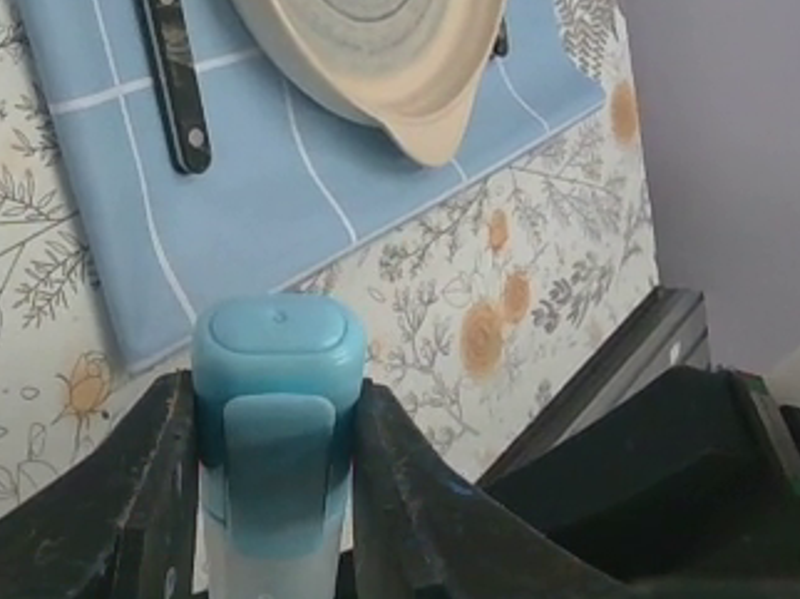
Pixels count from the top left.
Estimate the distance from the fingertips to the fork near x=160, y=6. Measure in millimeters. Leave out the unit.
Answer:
191
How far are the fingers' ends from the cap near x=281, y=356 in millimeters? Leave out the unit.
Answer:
19
